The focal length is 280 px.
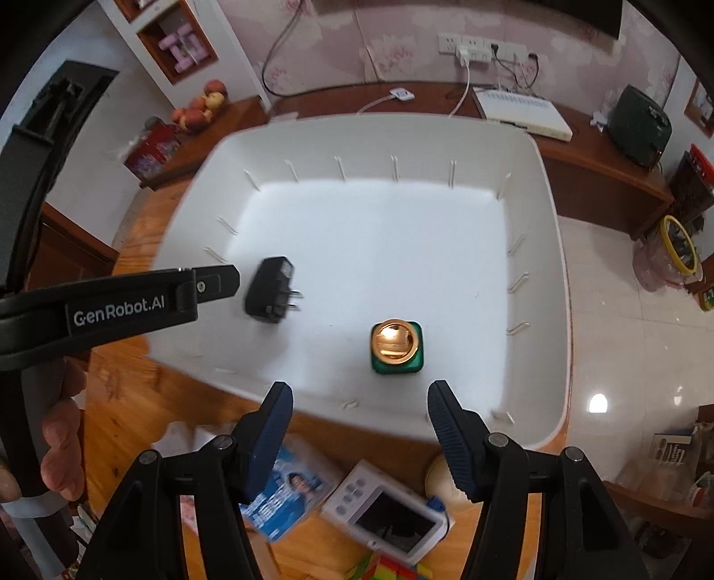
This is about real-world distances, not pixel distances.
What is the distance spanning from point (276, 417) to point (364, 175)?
0.26 m

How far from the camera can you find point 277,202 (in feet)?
0.95

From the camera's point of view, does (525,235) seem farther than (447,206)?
No

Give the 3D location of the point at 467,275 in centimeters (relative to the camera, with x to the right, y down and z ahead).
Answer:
(9.1, -3.5, 22.3)

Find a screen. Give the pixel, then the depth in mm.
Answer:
(383,512), 158 mm

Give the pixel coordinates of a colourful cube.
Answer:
(388, 568)

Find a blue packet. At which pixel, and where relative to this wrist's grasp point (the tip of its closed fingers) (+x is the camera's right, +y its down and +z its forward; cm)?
[288, 488], offset (-5.4, 9.0, 3.8)

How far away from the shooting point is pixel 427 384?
0.661 ft

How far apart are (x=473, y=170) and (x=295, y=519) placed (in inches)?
13.48

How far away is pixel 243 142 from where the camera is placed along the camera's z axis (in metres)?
0.24

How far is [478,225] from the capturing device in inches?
9.26

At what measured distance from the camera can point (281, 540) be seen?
18.0cm

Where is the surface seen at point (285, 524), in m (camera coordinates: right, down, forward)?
(-0.057, 0.156, 0.157)

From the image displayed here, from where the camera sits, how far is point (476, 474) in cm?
6.6

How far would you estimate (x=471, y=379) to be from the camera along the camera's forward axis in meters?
0.20

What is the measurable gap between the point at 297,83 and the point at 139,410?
49.29 inches

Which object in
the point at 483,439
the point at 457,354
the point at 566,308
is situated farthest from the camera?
the point at 457,354

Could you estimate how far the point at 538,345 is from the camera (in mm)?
148

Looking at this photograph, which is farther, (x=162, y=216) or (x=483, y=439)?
(x=162, y=216)

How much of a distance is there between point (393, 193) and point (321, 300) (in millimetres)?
134
